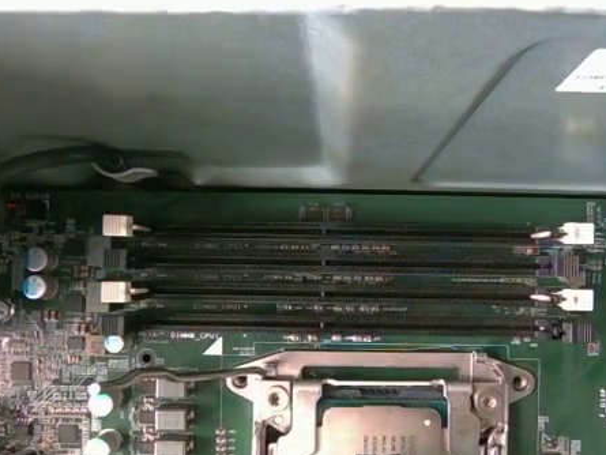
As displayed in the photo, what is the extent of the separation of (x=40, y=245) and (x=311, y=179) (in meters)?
0.096

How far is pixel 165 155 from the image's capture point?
0.161 metres

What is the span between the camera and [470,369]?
17.3 cm

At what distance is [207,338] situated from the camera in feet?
0.599

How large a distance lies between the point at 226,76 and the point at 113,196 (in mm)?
109

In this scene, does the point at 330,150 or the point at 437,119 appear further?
the point at 330,150

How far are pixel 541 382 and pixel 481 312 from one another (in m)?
0.032

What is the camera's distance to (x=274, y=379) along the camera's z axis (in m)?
0.175

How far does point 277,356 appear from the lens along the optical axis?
0.587 feet

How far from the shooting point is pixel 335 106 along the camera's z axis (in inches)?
3.93

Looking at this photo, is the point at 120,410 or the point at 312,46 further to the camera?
the point at 120,410

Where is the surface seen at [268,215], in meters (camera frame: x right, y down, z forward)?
(-0.011, -0.004, 0.185)

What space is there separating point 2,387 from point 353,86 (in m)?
0.168

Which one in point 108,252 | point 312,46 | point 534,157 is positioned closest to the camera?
point 312,46

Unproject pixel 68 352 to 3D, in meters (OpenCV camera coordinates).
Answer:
(-0.079, 0.042, 0.186)

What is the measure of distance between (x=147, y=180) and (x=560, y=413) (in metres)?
0.159

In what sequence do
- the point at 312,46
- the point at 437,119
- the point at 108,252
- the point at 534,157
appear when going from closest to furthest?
the point at 312,46
the point at 437,119
the point at 534,157
the point at 108,252

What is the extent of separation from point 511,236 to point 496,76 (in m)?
0.108

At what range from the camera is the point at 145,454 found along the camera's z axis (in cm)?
18.0

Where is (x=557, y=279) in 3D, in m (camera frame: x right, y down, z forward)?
(0.082, 0.017, 0.167)

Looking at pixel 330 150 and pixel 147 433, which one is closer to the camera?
pixel 330 150

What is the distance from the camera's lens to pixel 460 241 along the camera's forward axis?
6.96 inches

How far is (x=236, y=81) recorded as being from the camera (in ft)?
0.315
